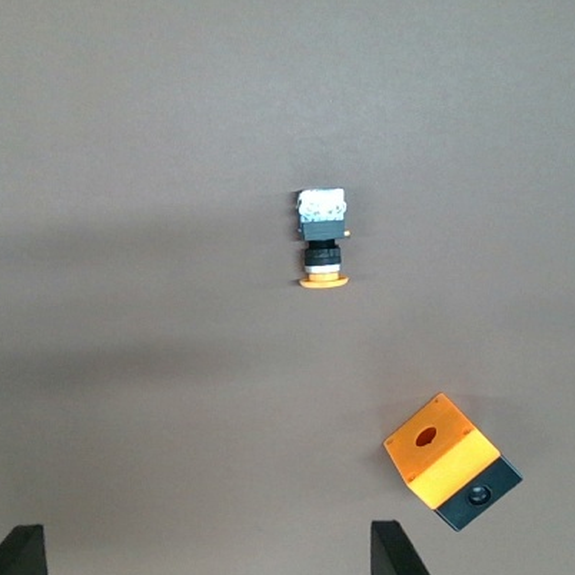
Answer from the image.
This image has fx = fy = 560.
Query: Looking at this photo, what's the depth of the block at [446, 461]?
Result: I'd say 43.0 centimetres.
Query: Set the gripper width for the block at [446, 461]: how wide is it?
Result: Somewhere near 9.5 centimetres.
